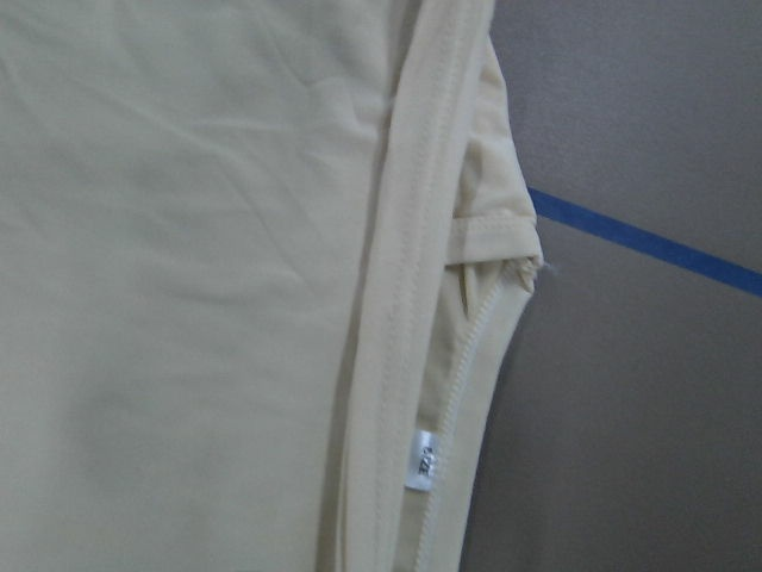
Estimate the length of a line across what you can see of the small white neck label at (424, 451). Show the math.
True size ~ 2.2 cm
Edge pixels: (418, 490), (428, 431)
Apparent size = sqrt((428 - 418)**2 + (490 - 431)**2) = 60 px
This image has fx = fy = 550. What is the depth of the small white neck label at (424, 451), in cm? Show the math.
Depth = focal length * true size / apparent size = 550 * 2.2 / 60 = 20.2 cm
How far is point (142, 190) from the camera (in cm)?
20.5
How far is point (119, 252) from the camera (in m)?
0.201
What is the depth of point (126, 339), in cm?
19.7
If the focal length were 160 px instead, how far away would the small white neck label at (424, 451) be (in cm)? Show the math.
Depth = focal length * true size / apparent size = 160 * 2.2 / 60 = 5.9 cm
